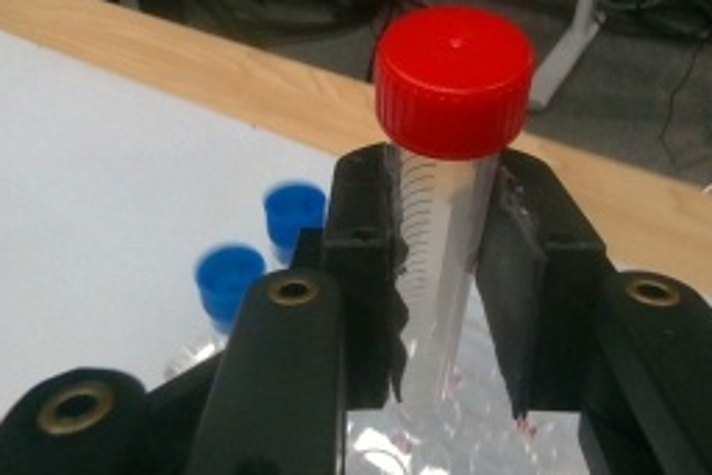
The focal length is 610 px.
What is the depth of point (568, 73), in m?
1.509
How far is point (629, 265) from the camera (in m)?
0.309
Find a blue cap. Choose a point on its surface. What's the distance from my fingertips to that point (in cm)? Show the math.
Where the fingertips would meet: pixel (424, 201), depth ≈ 11.2 cm
Blue cap: pixel (229, 270), depth ≈ 14.2 cm
Forward = object depth − fingertip depth = 14.2 − 11.2 = 3.0 cm
Right of the fingertips ≈ -4.4 cm
Down from the fingertips ≈ 1.8 cm
Distance = √(forward² + right² + down²) = √(3.0² + (-4.4)² + 1.8²) = 5.6 cm
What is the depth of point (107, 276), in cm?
28.5
